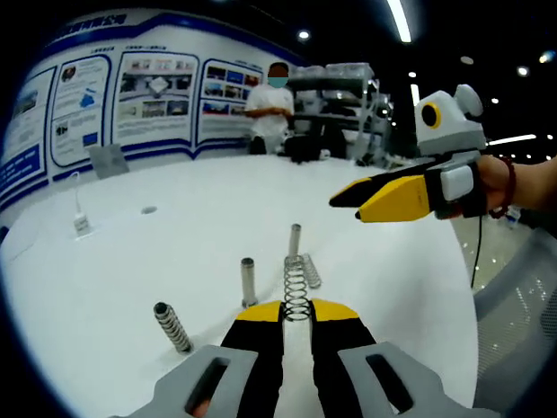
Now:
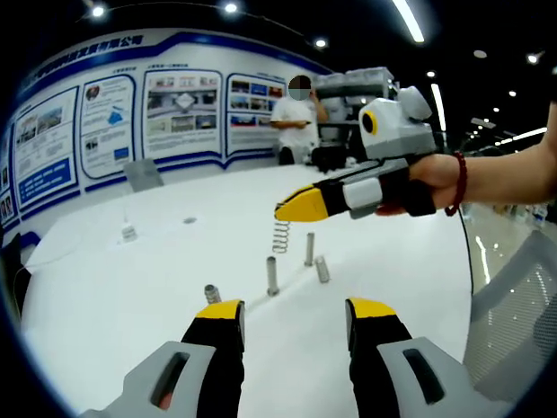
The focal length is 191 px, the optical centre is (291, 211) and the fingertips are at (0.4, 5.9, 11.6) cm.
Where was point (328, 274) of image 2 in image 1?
[318, 278]
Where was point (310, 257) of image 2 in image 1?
[294, 255]
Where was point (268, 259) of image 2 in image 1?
[243, 261]
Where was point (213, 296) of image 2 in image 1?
[167, 318]
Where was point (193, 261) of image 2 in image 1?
[149, 260]
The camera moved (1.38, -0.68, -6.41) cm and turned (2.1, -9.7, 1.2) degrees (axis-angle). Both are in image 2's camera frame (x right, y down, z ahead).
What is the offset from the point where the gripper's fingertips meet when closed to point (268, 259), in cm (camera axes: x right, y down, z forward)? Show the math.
Same point in image 1: (243, 261)
Lens distortion: small
With the camera's turn undone = (243, 261) rotated by (-2.1, 9.7, -1.2) degrees = (277, 268)
Shift in x = 277 - 268 = 9 px, too small to triangulate
Depth by eye ≈ 22.3 cm
Right of the camera ≈ -2.8 cm
Down from the camera ≈ 5.8 cm
Offset = (right, down, depth) - fingertips = (-2.8, 5.8, 22.3) - (0.4, 5.9, 11.6) = (-3.2, -0.1, 10.7) cm
Between the fingers? no
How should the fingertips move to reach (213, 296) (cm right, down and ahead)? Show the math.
Same point in image 1: (167, 318)
Lens distortion: too large to triangulate
Depth by eye ≈ 16.8 cm
Right of the camera ≈ -7.9 cm
Down from the camera ≈ 8.6 cm
Offset = (right, down, depth) - fingertips = (-7.9, 8.6, 16.8) - (0.4, 5.9, 11.6) = (-8.3, 2.7, 5.2) cm
Between the fingers? no
